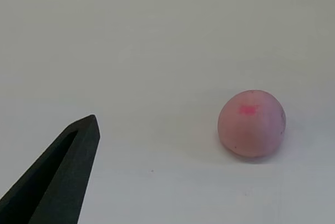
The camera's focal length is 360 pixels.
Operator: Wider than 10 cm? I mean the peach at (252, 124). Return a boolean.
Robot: False
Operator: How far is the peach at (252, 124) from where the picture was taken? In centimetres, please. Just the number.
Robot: 28.4
